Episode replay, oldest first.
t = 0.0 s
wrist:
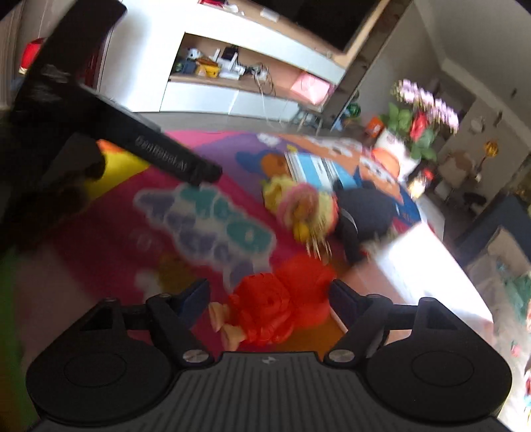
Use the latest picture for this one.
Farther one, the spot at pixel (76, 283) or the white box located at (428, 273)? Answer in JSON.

{"estimate": "white box located at (428, 273)"}

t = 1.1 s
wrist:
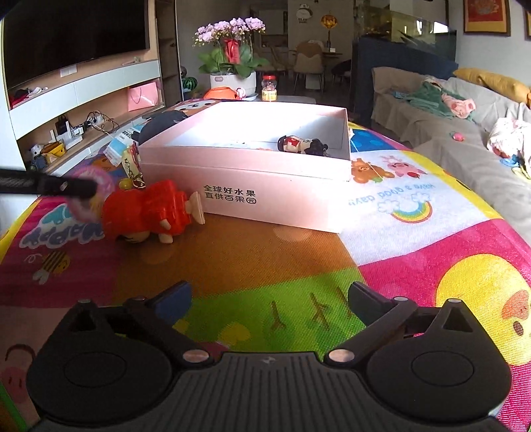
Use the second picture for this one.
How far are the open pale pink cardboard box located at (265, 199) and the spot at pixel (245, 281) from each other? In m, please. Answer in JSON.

{"estimate_m": 0.071}

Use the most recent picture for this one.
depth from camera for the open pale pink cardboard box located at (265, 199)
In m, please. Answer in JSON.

{"estimate_m": 0.206}

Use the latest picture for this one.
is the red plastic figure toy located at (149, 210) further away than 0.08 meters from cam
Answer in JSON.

{"estimate": true}

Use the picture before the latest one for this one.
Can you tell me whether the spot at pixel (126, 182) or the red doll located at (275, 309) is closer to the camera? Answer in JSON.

{"estimate": "red doll located at (275, 309)"}

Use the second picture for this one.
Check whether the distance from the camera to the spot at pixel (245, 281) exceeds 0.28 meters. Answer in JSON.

{"estimate": false}

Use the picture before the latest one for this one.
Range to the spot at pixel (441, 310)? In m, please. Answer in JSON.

{"estimate_m": 0.073}

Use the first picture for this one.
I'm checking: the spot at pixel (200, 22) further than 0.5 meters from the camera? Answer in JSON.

{"estimate": true}

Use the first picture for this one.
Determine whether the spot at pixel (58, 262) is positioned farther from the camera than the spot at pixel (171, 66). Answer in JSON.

{"estimate": false}

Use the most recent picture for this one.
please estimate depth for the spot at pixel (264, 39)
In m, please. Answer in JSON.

{"estimate_m": 4.270}

